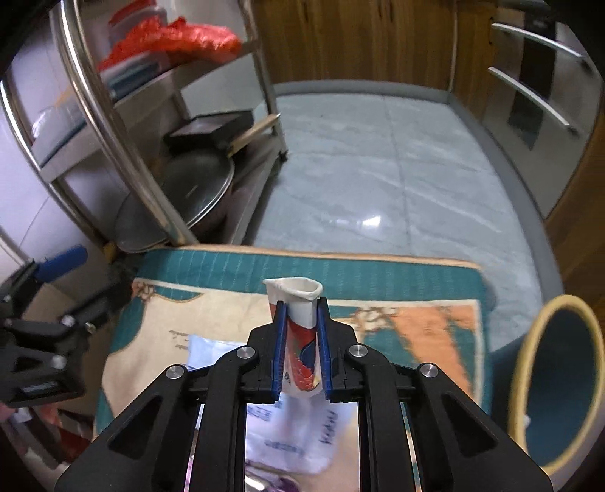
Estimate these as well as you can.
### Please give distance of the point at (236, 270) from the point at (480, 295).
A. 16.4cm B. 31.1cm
B.

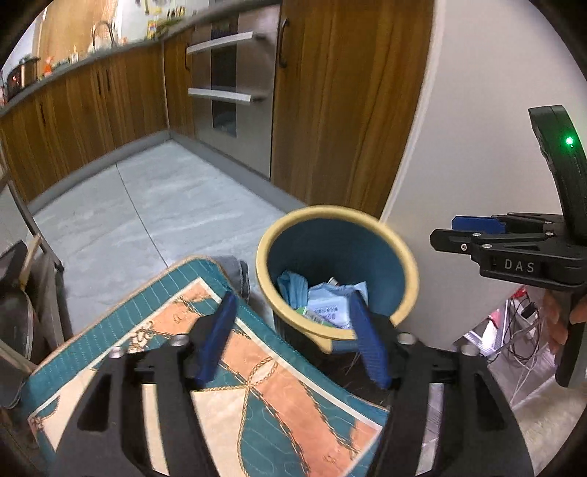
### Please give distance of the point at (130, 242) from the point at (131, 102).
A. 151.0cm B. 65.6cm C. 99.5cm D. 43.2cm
C.

